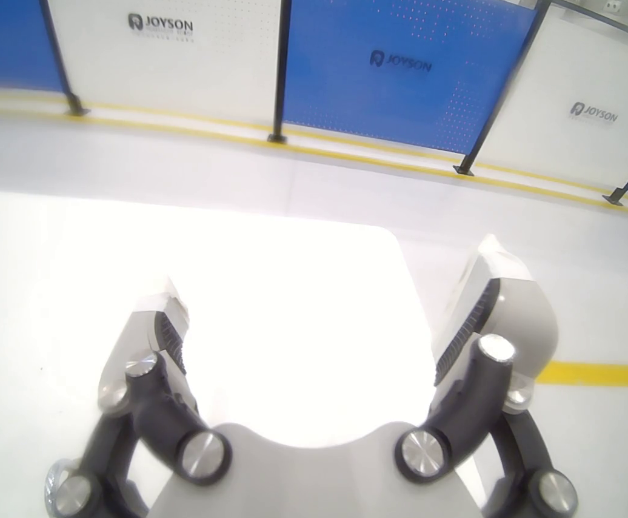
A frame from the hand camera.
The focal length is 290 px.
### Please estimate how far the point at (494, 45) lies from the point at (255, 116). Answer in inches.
That's roughly 60.1 inches.

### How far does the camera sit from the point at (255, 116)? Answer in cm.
I'd say 193.7 centimeters.

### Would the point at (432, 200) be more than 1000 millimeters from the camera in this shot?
Yes

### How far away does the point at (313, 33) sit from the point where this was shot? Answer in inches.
About 63.9 inches.

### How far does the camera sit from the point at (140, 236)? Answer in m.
0.392 meters.

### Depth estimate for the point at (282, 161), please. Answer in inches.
Its depth is about 72.7 inches.

